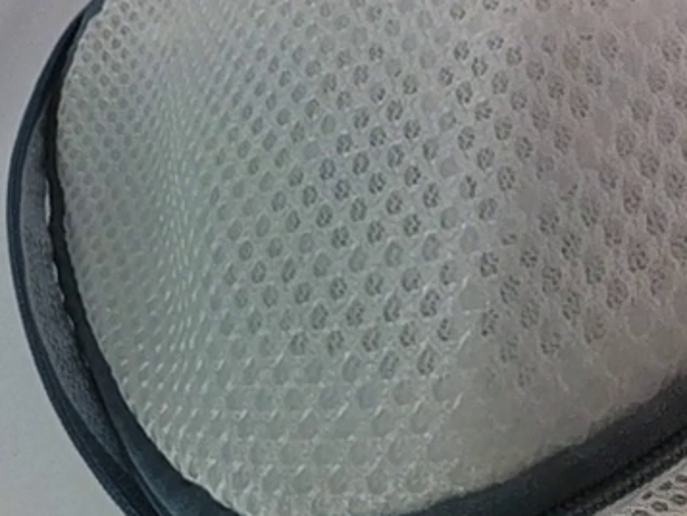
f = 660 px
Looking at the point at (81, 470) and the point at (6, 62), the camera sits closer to the point at (81, 470).
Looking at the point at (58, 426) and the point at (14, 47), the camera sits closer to the point at (58, 426).
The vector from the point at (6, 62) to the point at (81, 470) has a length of 27 centimeters.
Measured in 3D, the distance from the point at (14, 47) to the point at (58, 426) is 25 centimeters.
